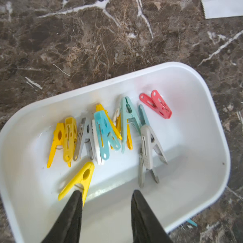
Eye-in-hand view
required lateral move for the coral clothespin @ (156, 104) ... right
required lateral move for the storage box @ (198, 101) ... right
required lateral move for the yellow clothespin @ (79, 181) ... left
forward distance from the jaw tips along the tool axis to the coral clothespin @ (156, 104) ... 12.7 cm
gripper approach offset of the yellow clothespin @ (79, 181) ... 6.2 cm
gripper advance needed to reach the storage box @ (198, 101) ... 11.0 cm
